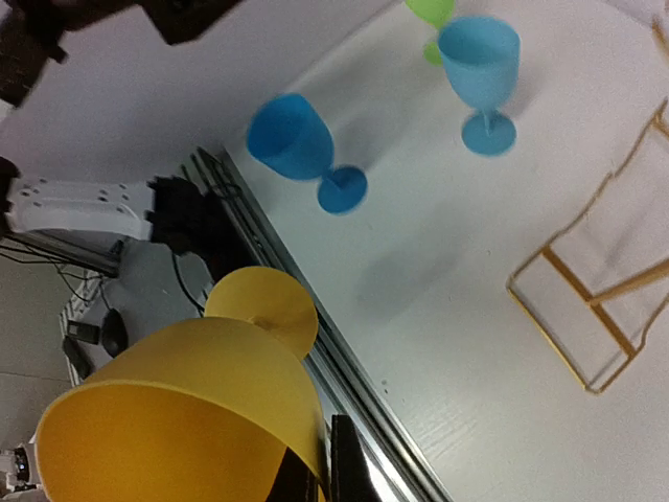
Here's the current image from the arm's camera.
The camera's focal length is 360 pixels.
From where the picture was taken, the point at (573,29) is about 405 millimeters away.
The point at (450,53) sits 320 millimeters from the camera.
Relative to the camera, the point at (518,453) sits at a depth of 309 millimeters.
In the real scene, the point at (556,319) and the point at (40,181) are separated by 630 millimeters, point to point.
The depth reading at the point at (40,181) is 344 millimeters.
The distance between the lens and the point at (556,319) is 334 millimeters.
